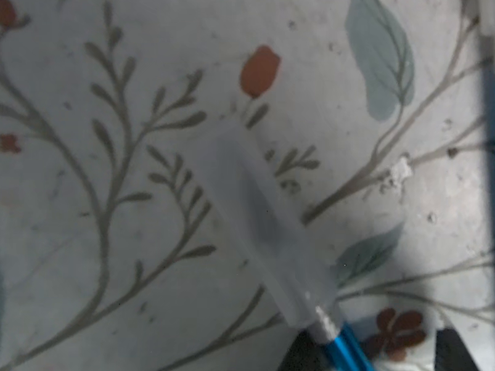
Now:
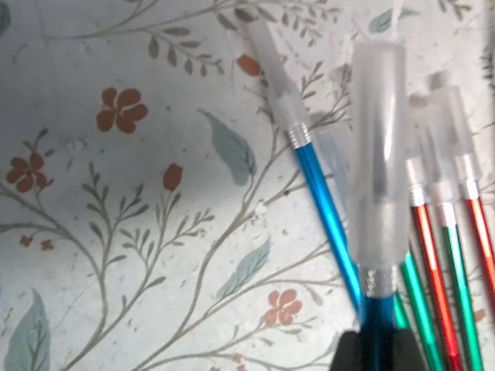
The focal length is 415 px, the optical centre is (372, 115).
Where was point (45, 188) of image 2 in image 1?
[12, 32]
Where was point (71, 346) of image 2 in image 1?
[41, 322]
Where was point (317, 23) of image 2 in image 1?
out of view
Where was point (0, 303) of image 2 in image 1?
out of view
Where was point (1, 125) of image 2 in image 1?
out of view
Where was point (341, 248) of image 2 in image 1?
out of view
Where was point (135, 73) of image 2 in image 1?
out of view
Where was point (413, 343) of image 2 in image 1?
on the gripper
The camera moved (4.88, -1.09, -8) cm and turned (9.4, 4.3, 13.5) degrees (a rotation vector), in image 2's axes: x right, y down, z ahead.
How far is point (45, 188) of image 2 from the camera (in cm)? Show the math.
Match in image 1: (12, 32)
Lens distortion: small
Corrected for the turn = (12, 32) rotated by (-9.4, -4.3, -13.5) degrees = (-47, 193)
Shift in x = -47 − 45 = -92 px
Pixels from centre = -47 − 372 = -419 px
Depth = (focal length × move right − pixels from centre × move ahead) / shift = (415 × 4.88 − (-419) × (-8)) / (-92) = (2025.2 − 3352) / (-92) = -1326.8 / (-92) = 14.4 cm
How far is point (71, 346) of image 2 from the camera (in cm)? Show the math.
Match in image 1: (41, 322)
Lens distortion: small, but non-square pixels can throw off triangulation
Depth ≈ 15.1 cm
